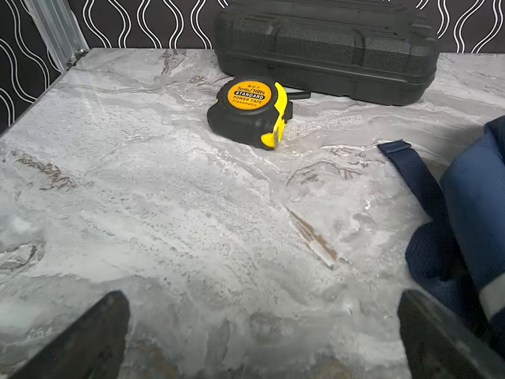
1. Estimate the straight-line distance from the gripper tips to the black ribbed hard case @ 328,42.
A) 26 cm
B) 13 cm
A
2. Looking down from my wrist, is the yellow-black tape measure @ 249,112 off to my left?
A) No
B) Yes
B
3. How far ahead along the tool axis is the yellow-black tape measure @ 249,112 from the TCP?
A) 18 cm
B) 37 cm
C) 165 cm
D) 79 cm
A
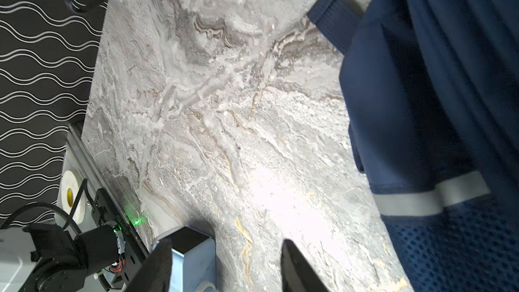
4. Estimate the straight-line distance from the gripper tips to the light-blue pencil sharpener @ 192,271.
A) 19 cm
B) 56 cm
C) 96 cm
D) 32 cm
A
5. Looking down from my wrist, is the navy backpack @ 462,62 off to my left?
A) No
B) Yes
A
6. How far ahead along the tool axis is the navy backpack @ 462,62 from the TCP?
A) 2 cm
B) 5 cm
B
